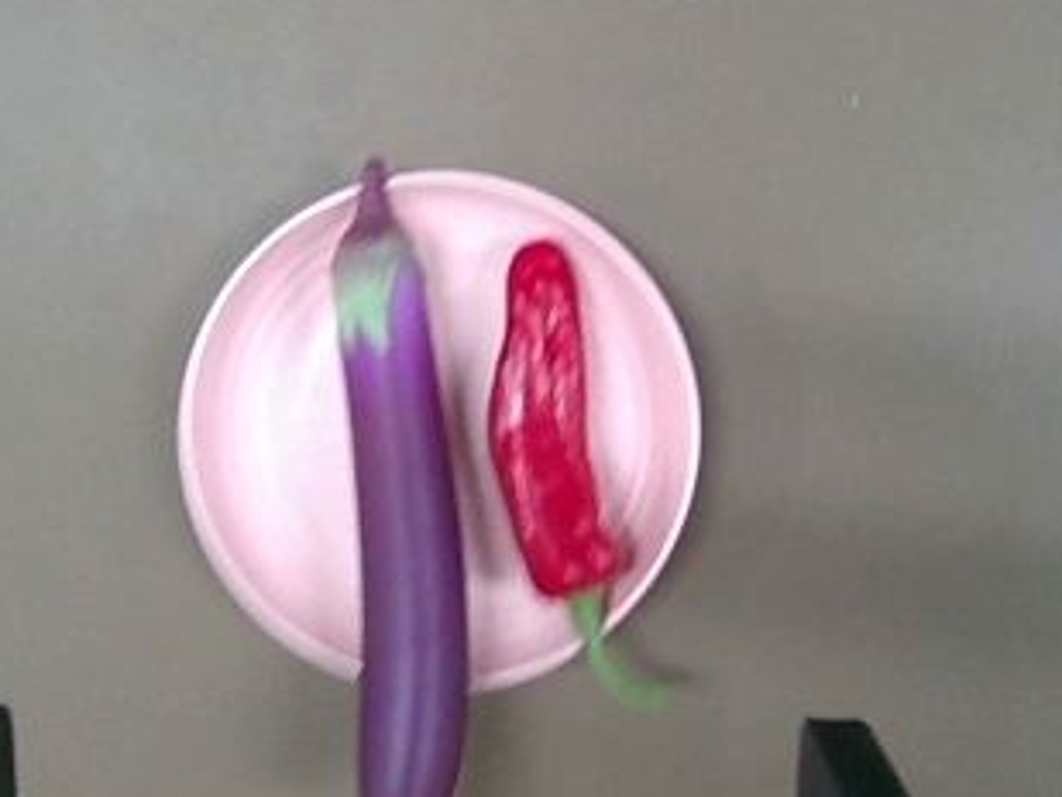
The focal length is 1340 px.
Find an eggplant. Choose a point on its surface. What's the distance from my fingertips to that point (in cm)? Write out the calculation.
Where the fingertips would meet: pixel (408, 796), depth ~ 16.4 cm
Eggplant: pixel (403, 523), depth ~ 48.0 cm
Forward = object depth - fingertip depth = 48.0 - 16.4 = 31.6 cm
Right of the fingertips ~ -2.1 cm
Down from the fingertips ~ 2.1 cm
Distance = sqrt(forward**2 + right**2 + down**2) = sqrt(31.6**2 + (-2.1)**2 + 2.1**2) = 31.7 cm
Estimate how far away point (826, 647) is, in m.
0.530
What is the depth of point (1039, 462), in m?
0.524
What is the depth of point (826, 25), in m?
0.524
